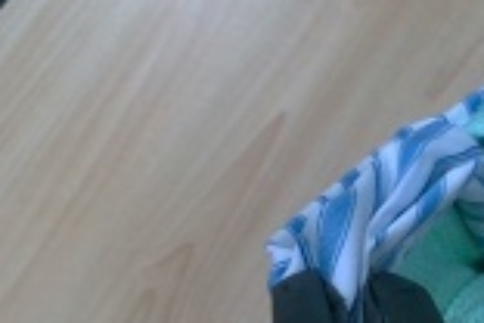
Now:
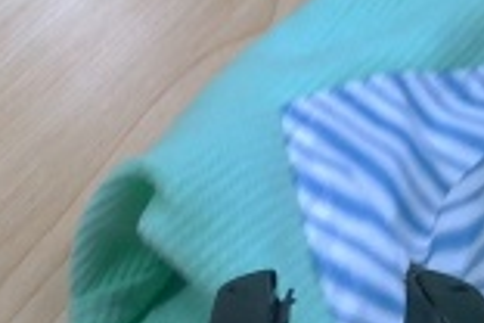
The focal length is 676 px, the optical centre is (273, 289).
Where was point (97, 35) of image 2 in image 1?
out of view
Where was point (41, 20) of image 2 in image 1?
out of view
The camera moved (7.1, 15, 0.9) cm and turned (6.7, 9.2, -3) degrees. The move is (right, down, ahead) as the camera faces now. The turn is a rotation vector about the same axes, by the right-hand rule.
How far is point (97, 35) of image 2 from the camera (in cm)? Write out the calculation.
In image 1: out of view, so can't triangulate
Estimated depth: about 23.7 cm
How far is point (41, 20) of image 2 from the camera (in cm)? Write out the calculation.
In image 1: out of view, so can't triangulate
Estimated depth: about 24.3 cm
